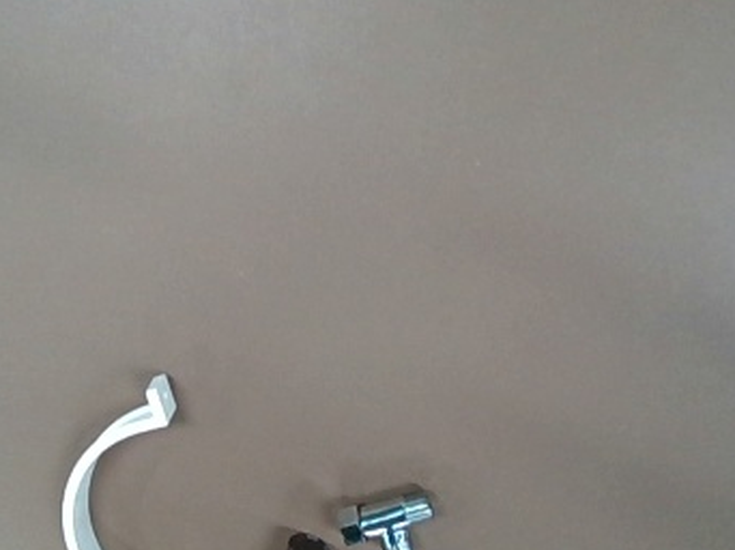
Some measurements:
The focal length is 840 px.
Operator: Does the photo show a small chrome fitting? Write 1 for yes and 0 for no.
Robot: 1
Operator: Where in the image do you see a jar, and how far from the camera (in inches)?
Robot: I don't see the jar anywhere in the frame.
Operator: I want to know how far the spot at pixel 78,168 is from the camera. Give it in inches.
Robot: The estimated depth of the spot at pixel 78,168 from the camera is 19.8 in.
